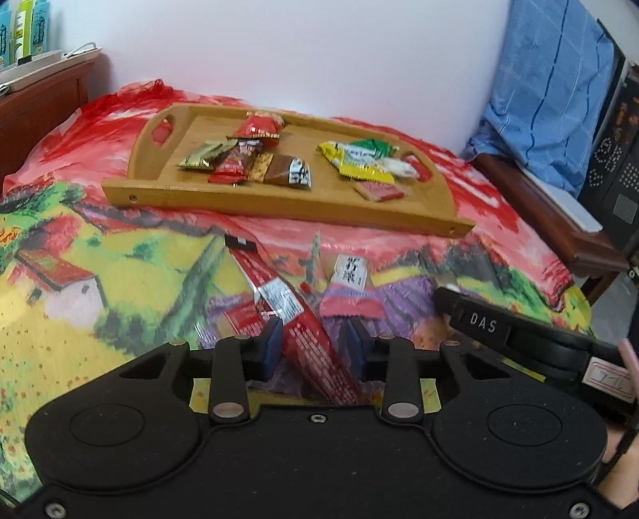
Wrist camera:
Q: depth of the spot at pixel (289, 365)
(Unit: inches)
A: 6.4in.
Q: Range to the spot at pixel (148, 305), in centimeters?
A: 17.6cm.
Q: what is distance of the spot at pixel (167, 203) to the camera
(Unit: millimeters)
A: 231mm.
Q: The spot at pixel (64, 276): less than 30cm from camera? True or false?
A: True.
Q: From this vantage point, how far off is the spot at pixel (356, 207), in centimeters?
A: 26.8cm.
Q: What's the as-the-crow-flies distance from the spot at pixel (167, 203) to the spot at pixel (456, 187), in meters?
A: 0.441m.
